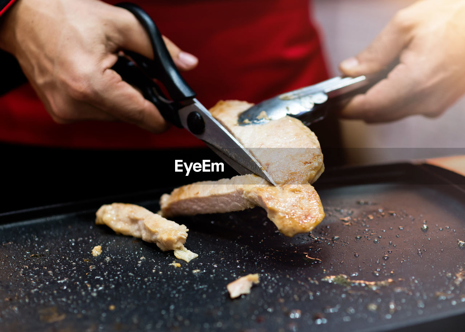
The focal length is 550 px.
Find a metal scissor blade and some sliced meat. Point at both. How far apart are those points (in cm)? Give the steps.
Metal scissor blade: pixel (223, 142), depth ≈ 40.5 cm
Sliced meat: pixel (249, 195), depth ≈ 38.5 cm
Difference across the image ≈ 4.3 cm
Depth difference = 40.5 − 38.5 = 2.0 cm
Distance = √(difference across the image² + depth difference²) = √(4.3² + 2.0²) = 4.7 cm
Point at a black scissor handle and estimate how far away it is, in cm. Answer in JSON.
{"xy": [154, 70], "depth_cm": 42.0}
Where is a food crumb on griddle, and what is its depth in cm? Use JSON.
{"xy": [242, 285], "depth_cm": 34.8}
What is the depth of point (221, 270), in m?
0.374
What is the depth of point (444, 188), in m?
0.468
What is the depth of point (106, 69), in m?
0.413
